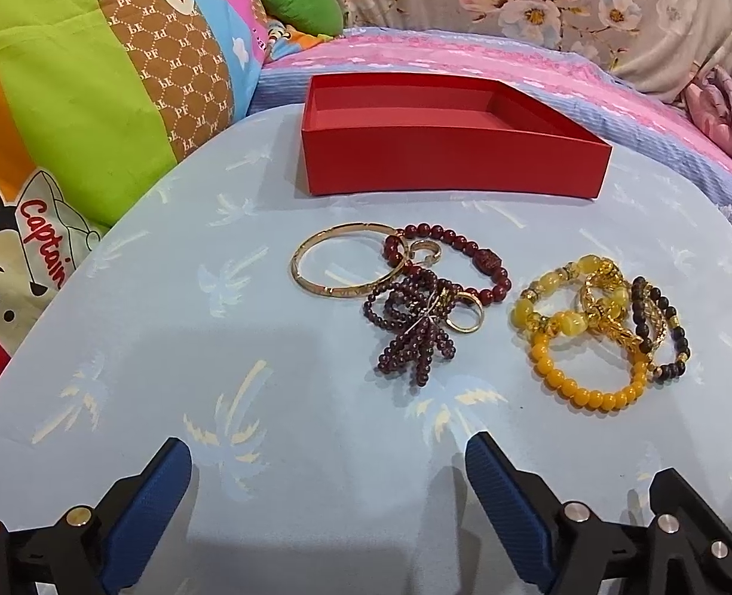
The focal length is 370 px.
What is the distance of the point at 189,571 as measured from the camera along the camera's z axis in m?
0.09

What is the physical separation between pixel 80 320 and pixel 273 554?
16.9 cm

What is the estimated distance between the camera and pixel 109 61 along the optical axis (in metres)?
0.22

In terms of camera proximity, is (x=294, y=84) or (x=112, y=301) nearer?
(x=112, y=301)

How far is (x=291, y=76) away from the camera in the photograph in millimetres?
483

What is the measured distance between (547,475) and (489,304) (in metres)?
0.09

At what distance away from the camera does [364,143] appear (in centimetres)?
22.3

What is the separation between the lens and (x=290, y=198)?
24.7 centimetres

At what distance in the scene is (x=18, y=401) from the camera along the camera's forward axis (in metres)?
0.12

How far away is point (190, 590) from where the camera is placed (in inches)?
3.17

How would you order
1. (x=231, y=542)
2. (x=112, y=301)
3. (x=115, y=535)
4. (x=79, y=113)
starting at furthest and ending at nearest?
(x=79, y=113), (x=112, y=301), (x=231, y=542), (x=115, y=535)

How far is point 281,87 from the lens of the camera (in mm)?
488

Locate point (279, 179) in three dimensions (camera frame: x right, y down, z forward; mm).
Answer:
(-65, -93, 271)

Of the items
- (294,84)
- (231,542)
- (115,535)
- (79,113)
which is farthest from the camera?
(294,84)

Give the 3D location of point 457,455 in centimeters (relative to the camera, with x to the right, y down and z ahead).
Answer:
(3.4, 5.6, 12.1)

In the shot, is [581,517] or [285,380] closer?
[581,517]

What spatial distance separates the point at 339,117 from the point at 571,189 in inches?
10.28

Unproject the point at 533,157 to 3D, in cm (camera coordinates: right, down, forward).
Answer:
(12.3, -10.3, 23.5)

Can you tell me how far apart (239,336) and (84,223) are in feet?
0.76

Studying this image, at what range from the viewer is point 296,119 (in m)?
0.39

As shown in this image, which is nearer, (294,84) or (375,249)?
(375,249)

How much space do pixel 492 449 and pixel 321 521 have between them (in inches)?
2.34

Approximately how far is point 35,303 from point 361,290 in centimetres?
24.2
